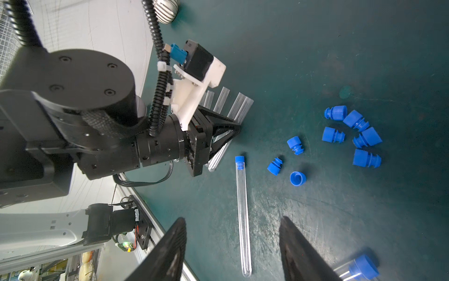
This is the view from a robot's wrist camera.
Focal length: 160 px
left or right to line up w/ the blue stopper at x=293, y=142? Right for the blue stopper at x=293, y=142.
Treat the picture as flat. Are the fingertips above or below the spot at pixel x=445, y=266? In the picture, the fingertips are above the spot at pixel x=445, y=266.
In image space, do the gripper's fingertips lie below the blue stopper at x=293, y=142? Yes.
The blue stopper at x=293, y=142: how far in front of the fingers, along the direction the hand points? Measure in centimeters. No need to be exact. Looks like 12 cm.
